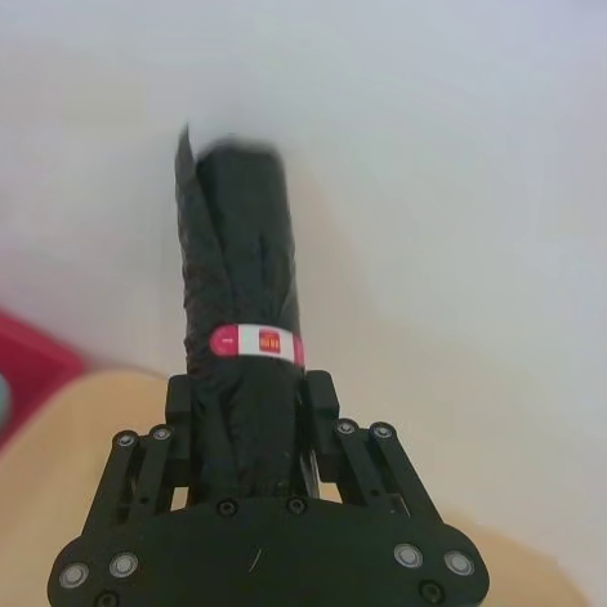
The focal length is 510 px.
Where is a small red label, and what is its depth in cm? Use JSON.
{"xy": [269, 339], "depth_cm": 16.1}
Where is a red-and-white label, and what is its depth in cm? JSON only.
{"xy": [241, 339], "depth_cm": 16.0}
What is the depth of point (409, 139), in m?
0.212
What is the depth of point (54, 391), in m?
0.320
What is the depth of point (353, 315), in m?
0.272
